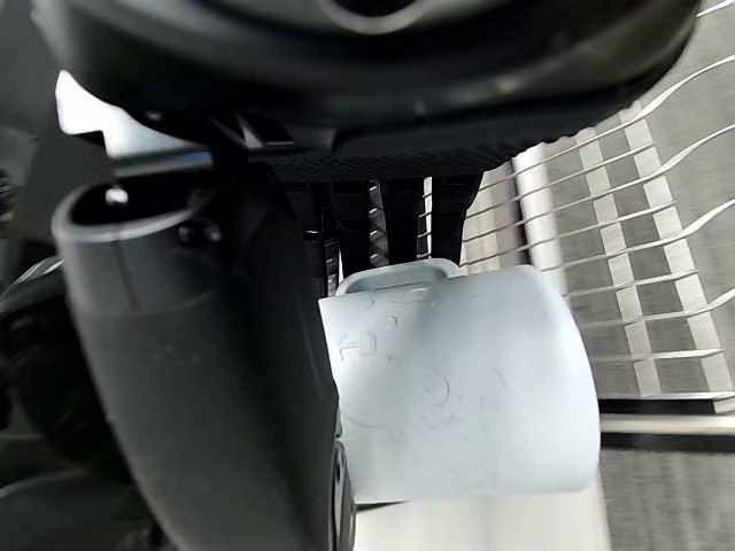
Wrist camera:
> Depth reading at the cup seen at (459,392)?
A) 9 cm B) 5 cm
A
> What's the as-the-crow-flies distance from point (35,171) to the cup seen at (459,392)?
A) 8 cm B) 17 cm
B
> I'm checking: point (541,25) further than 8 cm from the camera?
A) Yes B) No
B
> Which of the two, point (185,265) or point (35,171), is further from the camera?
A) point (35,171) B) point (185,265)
A
